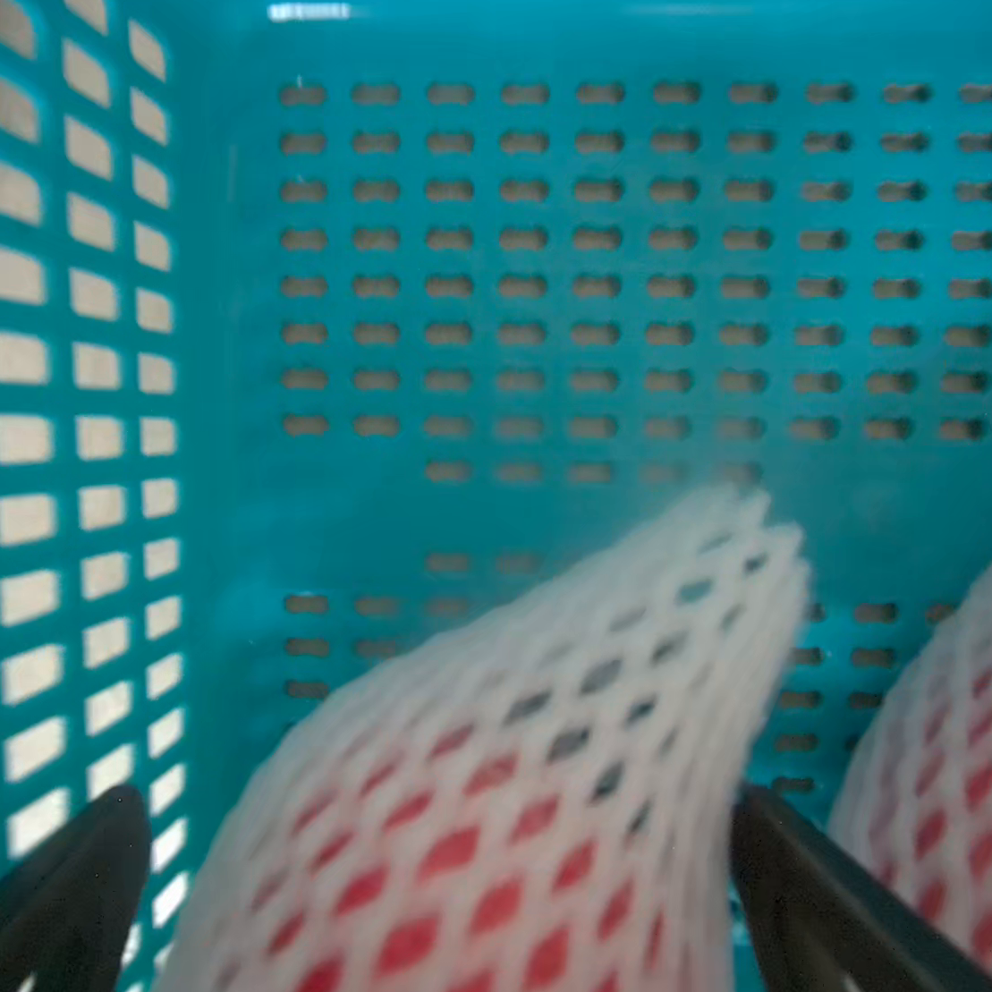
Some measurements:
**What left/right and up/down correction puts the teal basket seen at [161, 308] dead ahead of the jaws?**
Left: 0.051 m, then up: 0.065 m

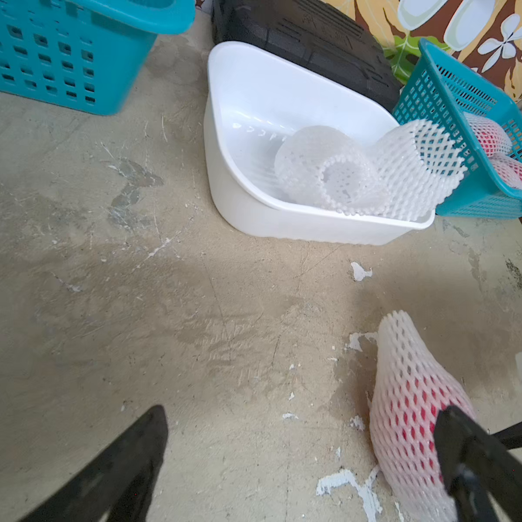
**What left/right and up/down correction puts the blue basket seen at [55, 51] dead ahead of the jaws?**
Left: 0.146 m, then up: 0.112 m

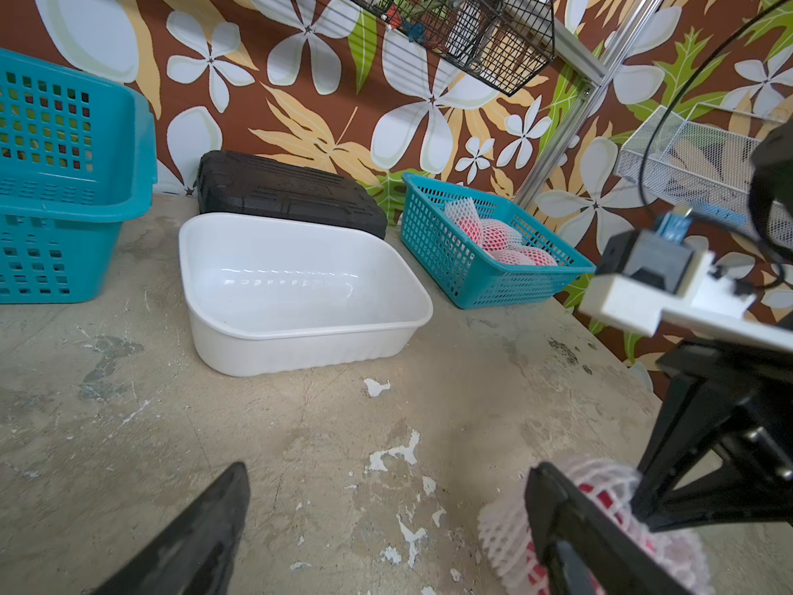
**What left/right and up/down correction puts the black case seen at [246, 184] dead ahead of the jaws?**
Left: 0.173 m, then up: 0.017 m

